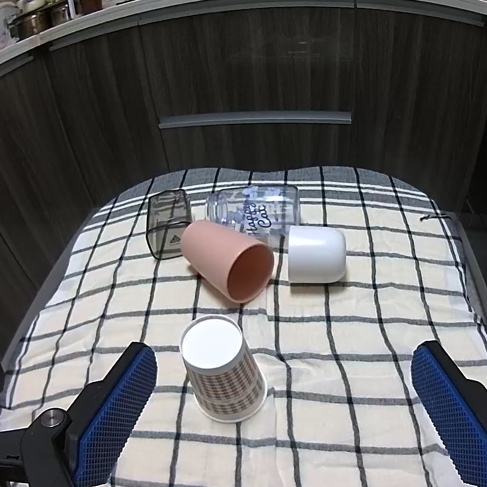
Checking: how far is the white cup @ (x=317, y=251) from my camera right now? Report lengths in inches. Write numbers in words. Fifteen inches.
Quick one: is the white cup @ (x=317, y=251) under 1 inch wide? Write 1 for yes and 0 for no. 0
